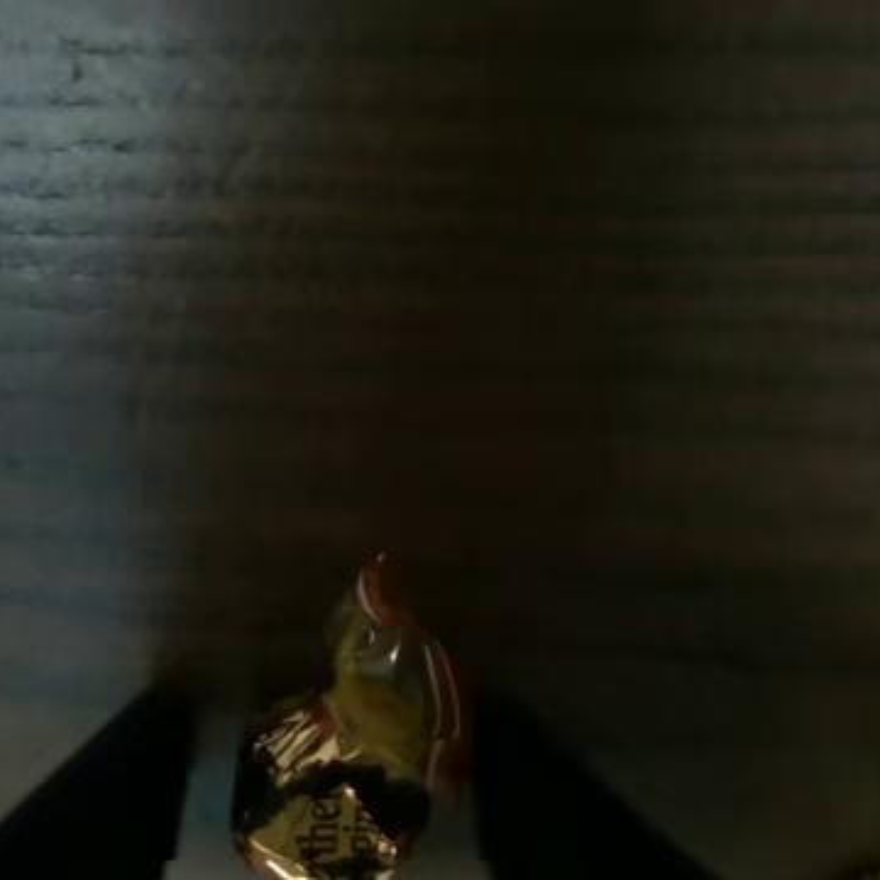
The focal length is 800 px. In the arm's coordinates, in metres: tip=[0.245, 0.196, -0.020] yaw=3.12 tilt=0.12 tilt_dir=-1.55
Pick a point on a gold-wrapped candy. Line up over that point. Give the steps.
Gold-wrapped candy: pixel (350, 749)
Going straight down, the gripper lands at: (340, 693)
Gap right in the image ≈ 0.001 m
Gap up in the image ≈ 0.011 m (measured parallel to the ground, though from here the point appears below the landing spot)
Image right, in the arm's axes = (cos(yaw), sin(yaw)) = (cos(3.12), sin(3.12)) = (-1.000, 0.022)
Image up, in the arm's axes = (-sin(yaw), cos(yaw)) = (-0.022, -1.000)
Move = gap right × image right + gap up × image up = 0.001 × (-1.000, 0.022) + 0.011 × (-0.022, -1.000) = (-0.001, -0.011) m
Goal = tip + move = (0.245, 0.196) + (-0.001, -0.011) = (0.244, 0.185) m
Distance to move = √((-0.001)² + (-0.011)²) = 0.011 m
Lined up to begin with (within 0.02 m)? 0.011 < 0.02, so yes
